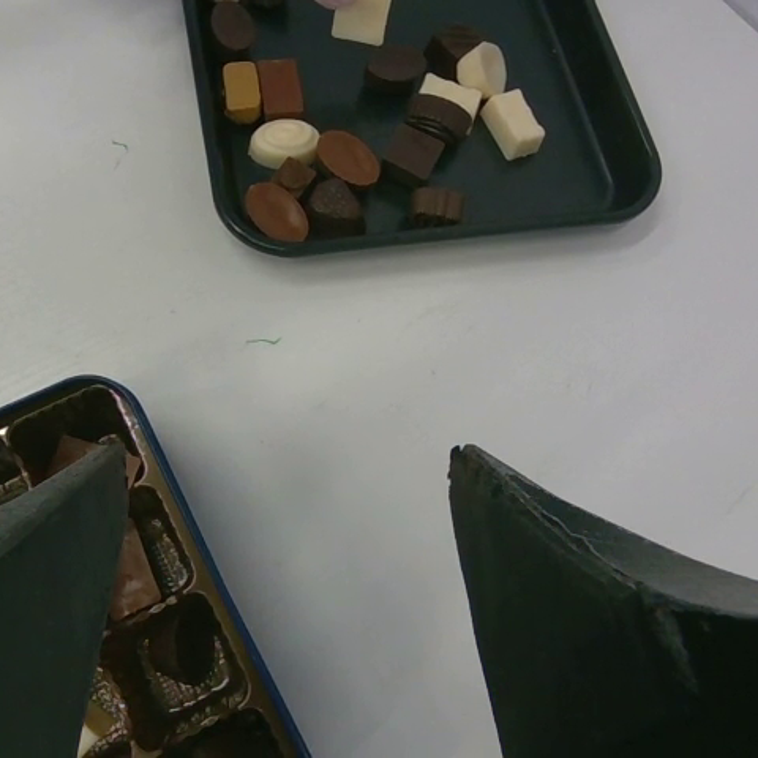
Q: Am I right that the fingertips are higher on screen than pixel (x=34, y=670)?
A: yes
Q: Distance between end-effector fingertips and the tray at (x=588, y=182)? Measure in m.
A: 0.308
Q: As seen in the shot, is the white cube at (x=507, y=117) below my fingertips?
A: no
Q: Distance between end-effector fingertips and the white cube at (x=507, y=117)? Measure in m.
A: 0.299
